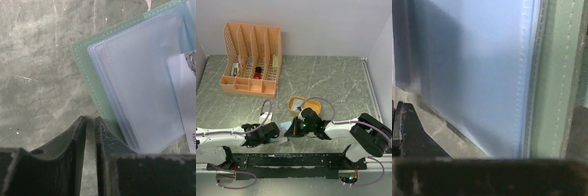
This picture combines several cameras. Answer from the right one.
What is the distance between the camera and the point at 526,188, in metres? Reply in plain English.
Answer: The range from the camera to the point at 526,188 is 0.035 metres.
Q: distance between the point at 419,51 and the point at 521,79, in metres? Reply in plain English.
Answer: Between the point at 419,51 and the point at 521,79, the distance is 0.056 metres.
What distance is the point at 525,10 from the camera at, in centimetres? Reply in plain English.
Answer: In camera coordinates, the point at 525,10 has a depth of 11.3 centimetres.
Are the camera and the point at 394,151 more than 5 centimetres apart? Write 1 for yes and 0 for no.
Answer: 1
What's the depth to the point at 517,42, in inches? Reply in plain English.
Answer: The point at 517,42 sits 4.7 inches from the camera.
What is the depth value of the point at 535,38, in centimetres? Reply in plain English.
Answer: From the viewpoint of this photo, the point at 535,38 is 11.5 centimetres away.
